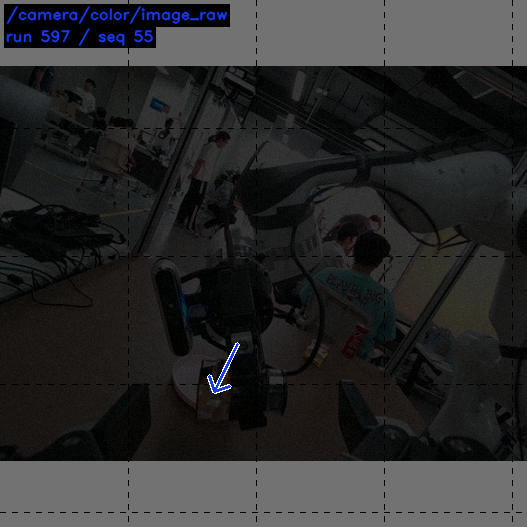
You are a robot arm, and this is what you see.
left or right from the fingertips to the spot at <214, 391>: Left.
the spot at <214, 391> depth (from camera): 37 centimetres.
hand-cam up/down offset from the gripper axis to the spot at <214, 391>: 10 centimetres down.
